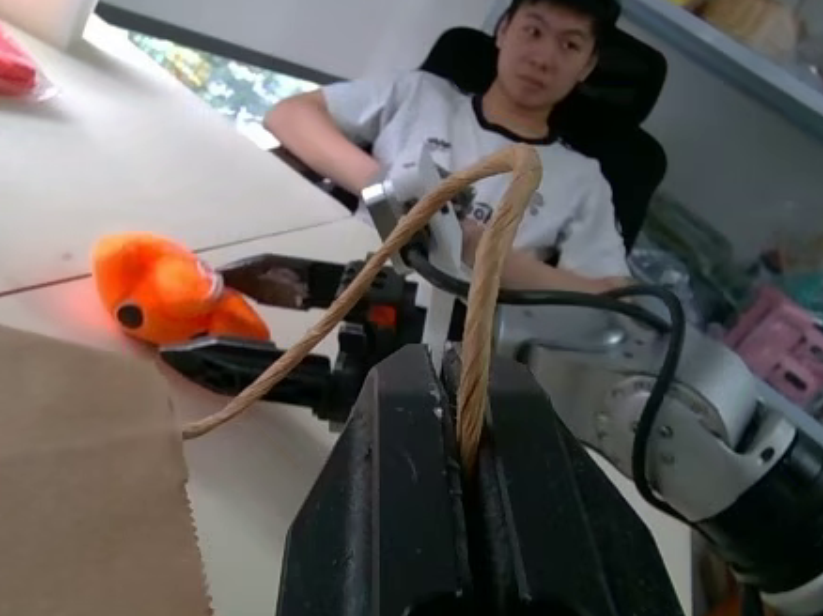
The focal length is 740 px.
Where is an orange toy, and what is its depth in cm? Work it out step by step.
Position in the image: (164, 297)
Edges: (178, 244), (183, 341)
Apparent span = sqrt((183 - 178)^2 + (341 - 244)^2) = 97 px
Physical span ≈ 4.9 cm
Depth = focal length * physical span / apparent span = 740 * 4.9 / 97 = 37.4 cm
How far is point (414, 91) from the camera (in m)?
1.168
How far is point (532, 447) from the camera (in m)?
0.069
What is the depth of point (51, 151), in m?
0.506
